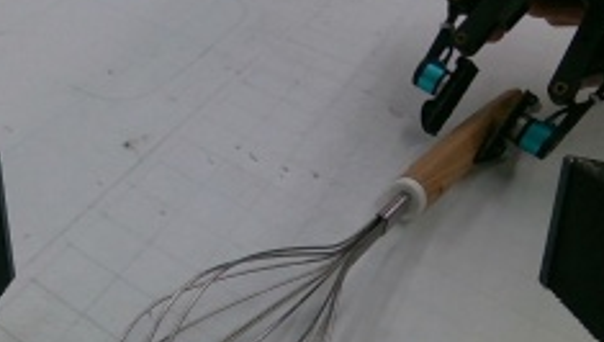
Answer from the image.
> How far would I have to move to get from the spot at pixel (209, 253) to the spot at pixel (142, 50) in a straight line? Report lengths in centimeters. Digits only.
14.6
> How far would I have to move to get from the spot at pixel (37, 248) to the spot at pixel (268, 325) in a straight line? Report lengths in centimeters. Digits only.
9.3
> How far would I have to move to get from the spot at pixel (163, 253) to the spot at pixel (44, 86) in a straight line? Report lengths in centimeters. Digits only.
12.1
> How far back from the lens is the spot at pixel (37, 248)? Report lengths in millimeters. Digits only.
204
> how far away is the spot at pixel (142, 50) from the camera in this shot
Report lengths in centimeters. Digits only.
31.0
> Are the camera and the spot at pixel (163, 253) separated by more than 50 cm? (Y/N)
N
